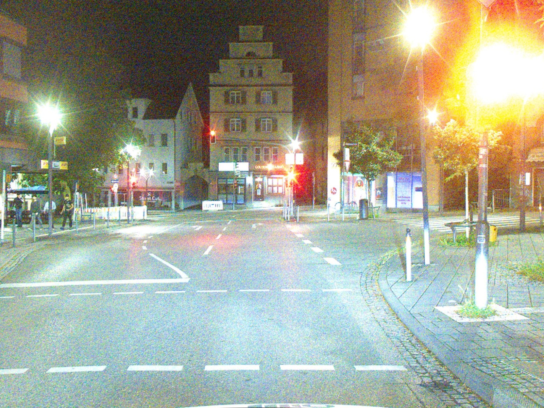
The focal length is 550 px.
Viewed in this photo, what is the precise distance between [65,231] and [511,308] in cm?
2397

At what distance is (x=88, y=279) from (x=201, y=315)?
4440 millimetres

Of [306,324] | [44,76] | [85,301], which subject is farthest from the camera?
[44,76]

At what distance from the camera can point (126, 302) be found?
8258mm

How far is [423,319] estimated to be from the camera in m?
6.89

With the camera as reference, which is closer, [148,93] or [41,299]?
[41,299]

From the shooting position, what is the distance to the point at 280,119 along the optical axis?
62110 millimetres

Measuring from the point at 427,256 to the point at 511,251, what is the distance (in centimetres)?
286

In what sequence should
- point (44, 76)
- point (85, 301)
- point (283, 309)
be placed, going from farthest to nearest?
point (44, 76) > point (85, 301) > point (283, 309)

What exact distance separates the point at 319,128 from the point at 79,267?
57.9m

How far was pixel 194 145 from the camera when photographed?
221ft

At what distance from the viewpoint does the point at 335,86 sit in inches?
1633

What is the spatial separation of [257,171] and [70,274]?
5096 centimetres

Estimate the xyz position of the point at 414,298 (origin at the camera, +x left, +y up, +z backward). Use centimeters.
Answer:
(-214, -135, -828)

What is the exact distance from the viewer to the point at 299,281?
10144mm

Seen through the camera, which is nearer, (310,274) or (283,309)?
(283,309)

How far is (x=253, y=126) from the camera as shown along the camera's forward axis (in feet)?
204

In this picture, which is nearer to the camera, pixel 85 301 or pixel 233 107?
pixel 85 301

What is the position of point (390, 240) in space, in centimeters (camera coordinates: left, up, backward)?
(-383, -112, -1782)

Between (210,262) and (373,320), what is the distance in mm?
6990

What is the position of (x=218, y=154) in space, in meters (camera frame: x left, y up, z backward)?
(6.06, 5.36, -62.56)

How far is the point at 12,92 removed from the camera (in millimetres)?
28641

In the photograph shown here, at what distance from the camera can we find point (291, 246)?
57.0 ft
